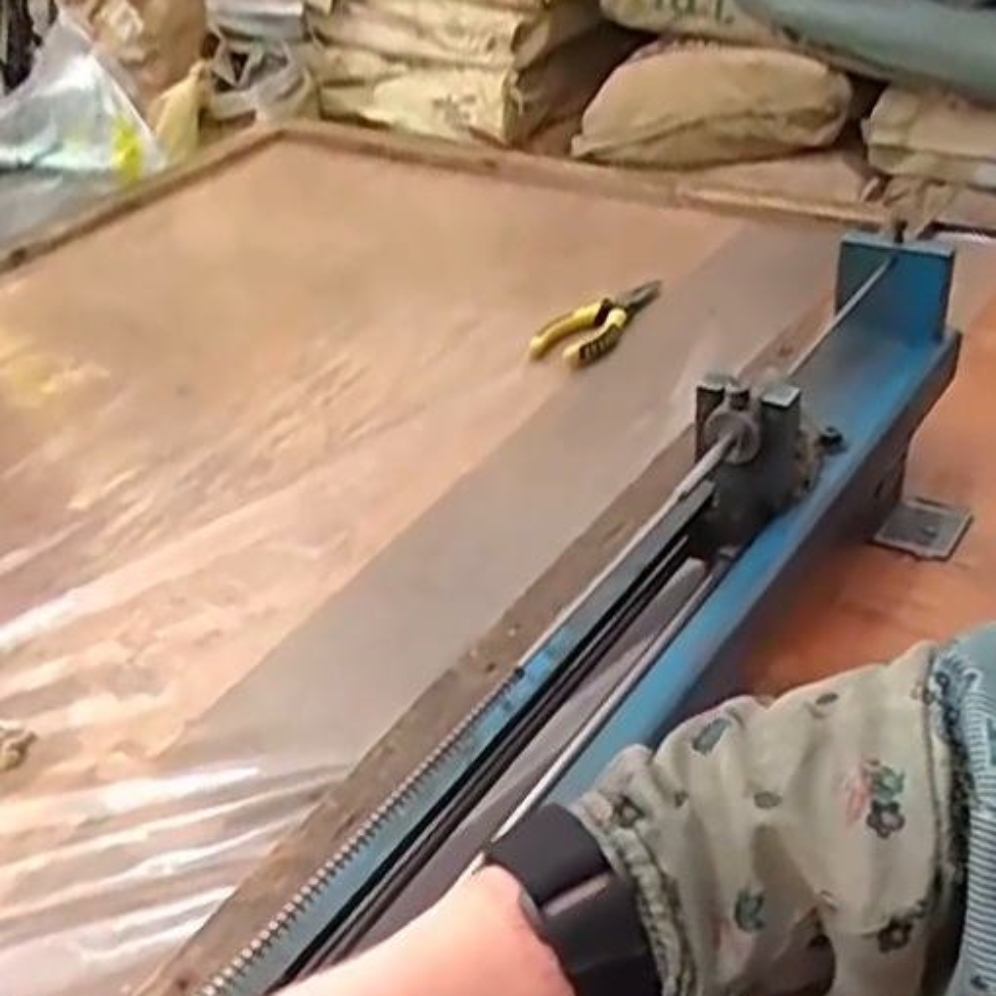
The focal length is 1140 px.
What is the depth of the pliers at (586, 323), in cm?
97.9
